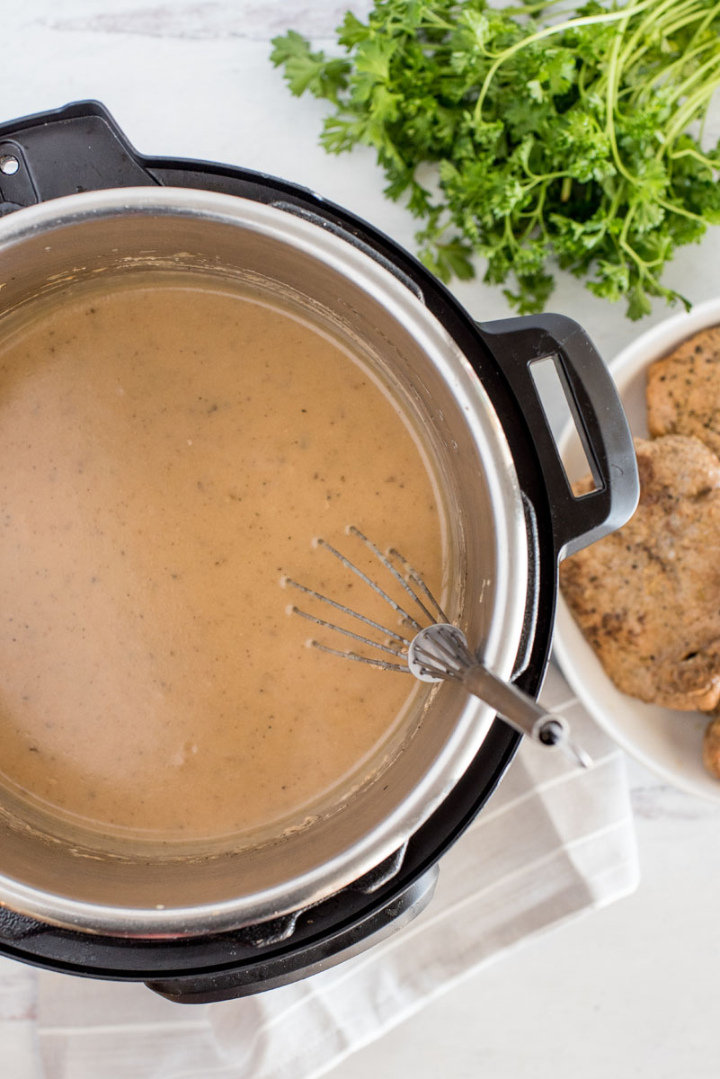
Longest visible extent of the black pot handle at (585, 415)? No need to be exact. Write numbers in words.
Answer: Nine centimetres.
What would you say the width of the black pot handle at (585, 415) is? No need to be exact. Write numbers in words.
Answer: Four centimetres.
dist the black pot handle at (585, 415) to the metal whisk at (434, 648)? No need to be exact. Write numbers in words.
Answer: Eleven centimetres.
